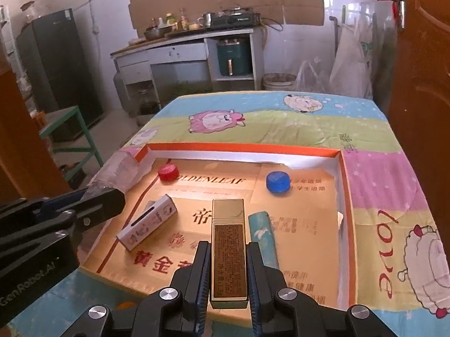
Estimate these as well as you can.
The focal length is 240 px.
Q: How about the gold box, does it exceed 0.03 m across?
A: No
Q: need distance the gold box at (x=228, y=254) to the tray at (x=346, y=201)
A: Close to 0.180 m.
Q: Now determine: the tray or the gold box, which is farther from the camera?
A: The tray is further.
